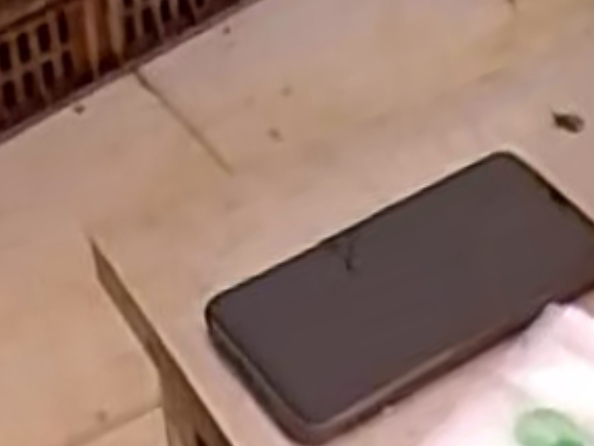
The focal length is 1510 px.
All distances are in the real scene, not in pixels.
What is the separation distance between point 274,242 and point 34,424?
0.605 m

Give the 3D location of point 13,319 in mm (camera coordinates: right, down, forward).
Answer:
(-224, 76, 1243)

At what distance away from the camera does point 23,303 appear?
49.43 inches

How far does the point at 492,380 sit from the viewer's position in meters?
0.561

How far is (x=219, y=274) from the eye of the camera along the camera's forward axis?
1.958ft

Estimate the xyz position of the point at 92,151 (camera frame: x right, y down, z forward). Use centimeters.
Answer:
(-18.6, -6.7, 140.8)

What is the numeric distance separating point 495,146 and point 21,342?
66.5 centimetres

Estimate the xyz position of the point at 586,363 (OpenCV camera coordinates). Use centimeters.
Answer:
(10.6, 5.2, 55.4)

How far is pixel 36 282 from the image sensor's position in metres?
1.268

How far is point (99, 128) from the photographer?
1413 mm

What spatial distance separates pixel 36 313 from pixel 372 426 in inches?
28.81

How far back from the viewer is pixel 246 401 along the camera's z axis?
0.561 meters

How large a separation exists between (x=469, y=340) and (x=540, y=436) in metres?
0.056

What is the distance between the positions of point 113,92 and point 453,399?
2.996 ft

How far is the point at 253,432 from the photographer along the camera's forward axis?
1.797 ft

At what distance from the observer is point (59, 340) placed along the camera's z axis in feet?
4.026

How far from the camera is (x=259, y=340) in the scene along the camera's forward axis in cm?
58.4
